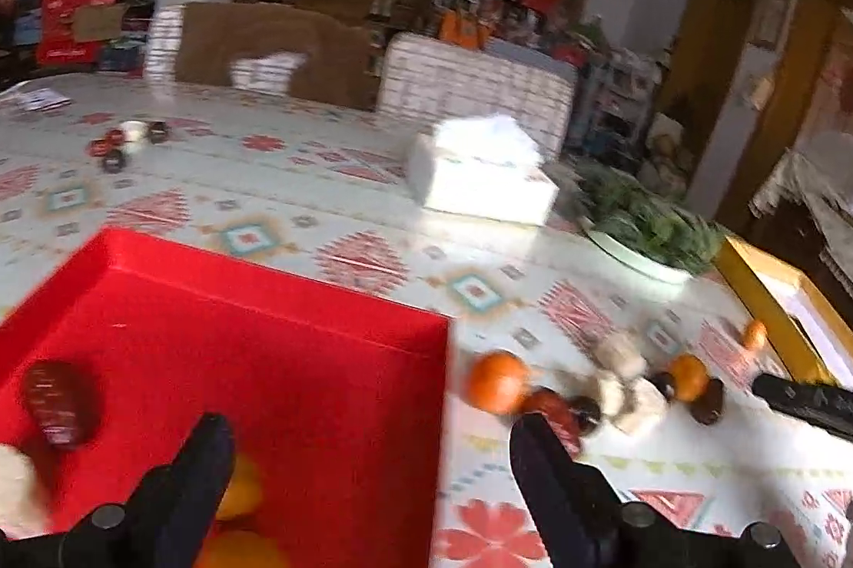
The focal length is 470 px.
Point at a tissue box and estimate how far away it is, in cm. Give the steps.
Location: (450, 183)
Endpoints: (470, 215), (486, 162)
Span in pixels = √((486 − 470)² + (215 − 162)²) = 55 px
Physical span ≈ 5.5 cm
Distance = focal length × physical span / span in pixels = 470 × 5.5 / 55 = 47.0 cm
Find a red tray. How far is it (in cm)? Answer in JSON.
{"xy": [326, 381], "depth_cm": 25.8}
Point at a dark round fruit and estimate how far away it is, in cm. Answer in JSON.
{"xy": [587, 412], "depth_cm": 25.1}
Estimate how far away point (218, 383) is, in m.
0.240
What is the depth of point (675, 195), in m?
2.834
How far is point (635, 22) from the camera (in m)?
3.434
